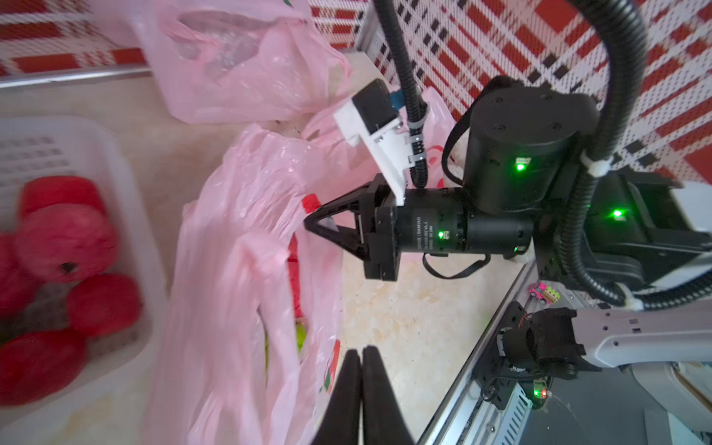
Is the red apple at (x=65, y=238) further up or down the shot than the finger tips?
up
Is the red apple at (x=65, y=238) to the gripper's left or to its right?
left
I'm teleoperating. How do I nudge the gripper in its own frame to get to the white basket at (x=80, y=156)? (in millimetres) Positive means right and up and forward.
[-312, 21, 218]
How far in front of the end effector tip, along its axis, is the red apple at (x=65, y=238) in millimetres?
135
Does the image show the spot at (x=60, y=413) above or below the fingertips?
below
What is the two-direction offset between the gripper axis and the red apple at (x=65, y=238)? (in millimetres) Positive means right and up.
[-269, -30]
